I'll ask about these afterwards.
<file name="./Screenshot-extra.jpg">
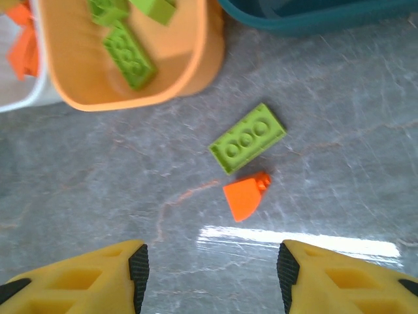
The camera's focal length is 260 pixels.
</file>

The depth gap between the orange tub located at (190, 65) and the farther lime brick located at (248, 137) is 5 centimeters.
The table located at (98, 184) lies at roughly 32 centimeters from the camera.
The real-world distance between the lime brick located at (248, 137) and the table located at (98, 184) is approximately 21 centimeters.
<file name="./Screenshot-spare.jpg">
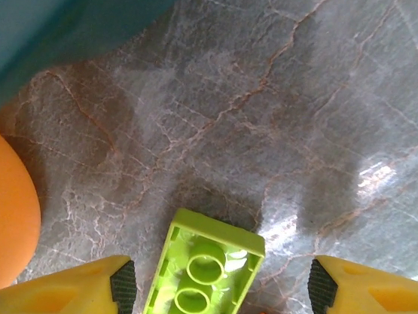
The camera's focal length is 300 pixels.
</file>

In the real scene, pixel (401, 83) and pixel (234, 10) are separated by 5 centimeters, point to point.
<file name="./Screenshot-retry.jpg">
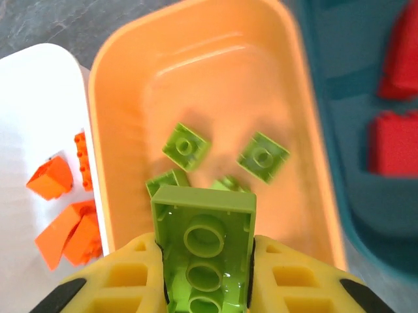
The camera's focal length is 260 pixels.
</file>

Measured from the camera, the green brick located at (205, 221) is 7 centimeters away.
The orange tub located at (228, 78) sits 23 centimeters from the camera.
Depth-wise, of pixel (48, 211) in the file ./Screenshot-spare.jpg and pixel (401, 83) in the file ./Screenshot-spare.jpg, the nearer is pixel (401, 83) in the file ./Screenshot-spare.jpg.
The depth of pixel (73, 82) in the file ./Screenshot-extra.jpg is 24 centimeters.
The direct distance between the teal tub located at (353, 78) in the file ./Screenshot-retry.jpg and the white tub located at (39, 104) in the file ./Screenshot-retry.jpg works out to 33 centimeters.
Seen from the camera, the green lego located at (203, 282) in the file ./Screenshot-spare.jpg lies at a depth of 10 centimeters.
